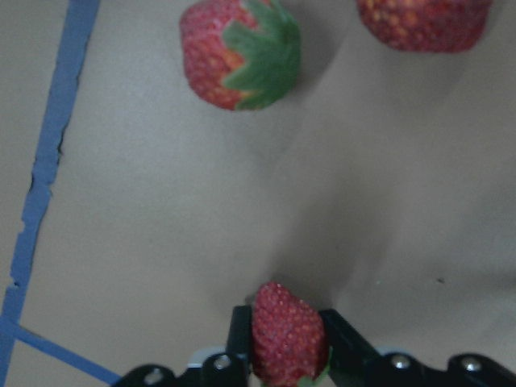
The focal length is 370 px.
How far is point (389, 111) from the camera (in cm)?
11.6
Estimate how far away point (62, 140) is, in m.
0.140
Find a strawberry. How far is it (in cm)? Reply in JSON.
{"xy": [240, 44], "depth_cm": 8.9}
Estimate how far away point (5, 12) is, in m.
0.124
